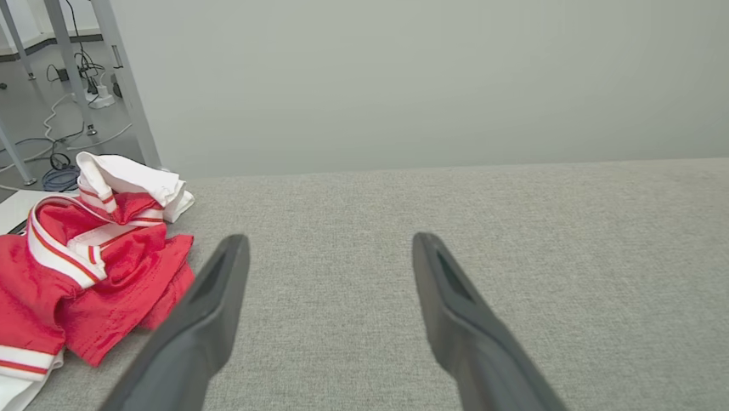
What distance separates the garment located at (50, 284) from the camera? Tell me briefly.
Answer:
It's 234 mm away.
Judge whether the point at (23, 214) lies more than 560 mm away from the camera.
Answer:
Yes
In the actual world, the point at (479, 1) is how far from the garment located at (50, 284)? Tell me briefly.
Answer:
Straight line: 588 mm.
